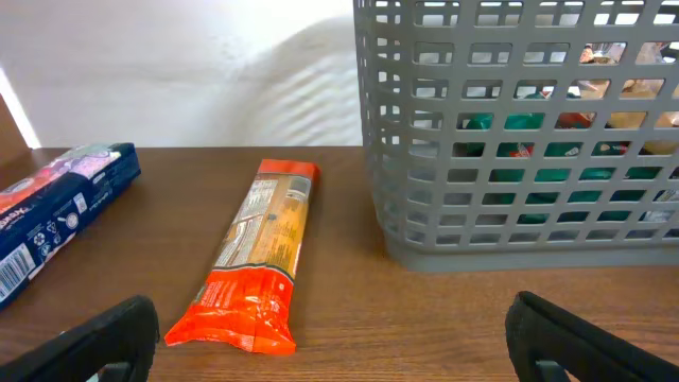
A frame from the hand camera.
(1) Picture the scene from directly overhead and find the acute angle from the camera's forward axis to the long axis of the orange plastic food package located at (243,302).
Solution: 4°
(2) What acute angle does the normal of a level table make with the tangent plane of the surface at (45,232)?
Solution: 4°
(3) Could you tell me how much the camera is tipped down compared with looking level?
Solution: 30°
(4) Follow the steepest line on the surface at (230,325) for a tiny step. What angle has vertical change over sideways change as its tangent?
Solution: 72°
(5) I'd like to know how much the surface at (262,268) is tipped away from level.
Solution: 1°
